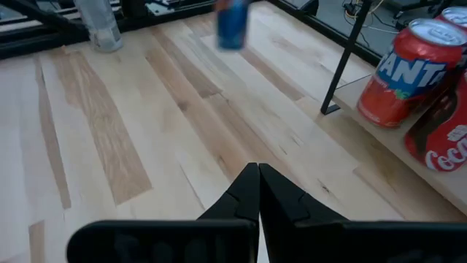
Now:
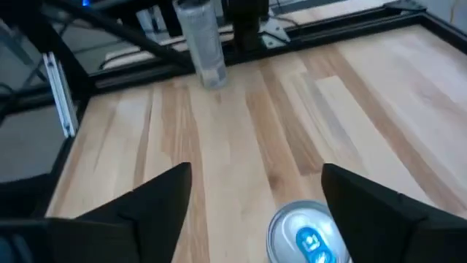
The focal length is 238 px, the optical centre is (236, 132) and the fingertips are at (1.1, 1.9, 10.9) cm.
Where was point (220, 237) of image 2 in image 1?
[148, 150]
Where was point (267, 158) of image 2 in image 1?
[174, 93]
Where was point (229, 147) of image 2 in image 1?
[139, 91]
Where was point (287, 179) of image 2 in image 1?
[193, 102]
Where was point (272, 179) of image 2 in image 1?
[181, 105]
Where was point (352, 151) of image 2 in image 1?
[237, 79]
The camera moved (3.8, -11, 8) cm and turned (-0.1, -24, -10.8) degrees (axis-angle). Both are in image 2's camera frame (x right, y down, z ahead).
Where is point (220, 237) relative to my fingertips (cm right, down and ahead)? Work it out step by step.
Match in image 1: (148, 150)
Lens distortion: small
With the camera's turn undone = (148, 150) rotated by (0.1, 24, 10.8) degrees = (249, 142)
Parallax in y = 142 - 237 = -95 px
Pixels from centre = 142 - 132 = 10 px
Depth = (focal length * move down - pixels from centre * move ahead) / parallax = (238 * (-11) - 10 * 8) / (-95) = (-2618 - 80) / (-95) = -2698 / (-95) = 28.4 cm
Right of the camera = (x - centre x) * depth / focal length = (220 - 236) * 28.4 / 238 = -1.9 cm
Down from the camera = (y - centre y) * depth / focal length = (237 - 132) * 28.4 / 238 = 12.5 cm
Offset = (right, down, depth) - fingertips = (-1.9, 12.5, 28.4) - (1.1, 1.9, 10.9) = (-3.0, 10.6, 17.5) cm
Between the fingers? no
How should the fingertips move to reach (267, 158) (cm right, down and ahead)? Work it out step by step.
Match in image 1: (174, 93)
Lens distortion: small
With the camera's turn undone = (174, 93) rotated by (0.1, 24, 10.8) degrees = (283, 92)
Parallax in y = 92 - 158 = -66 px
Pixels from centre = 92 - 132 = -40 px
Depth = (focal length * move down - pixels from centre * move ahead) / parallax = (238 * (-11) - (-40) * 8) / (-66) = (-2618 - (-320)) / (-66) = -2298 / (-66) = 34.8 cm
Right of the camera = (x - centre x) * depth / focal length = (267 - 236) * 34.8 / 238 = 4.5 cm
Down from the camera = (y - centre y) * depth / focal length = (158 - 132) * 34.8 / 238 = 3.8 cm
Offset = (right, down, depth) - fingertips = (4.5, 3.8, 34.8) - (1.1, 1.9, 10.9) = (3.4, 1.9, 23.9) cm
Between the fingers? no
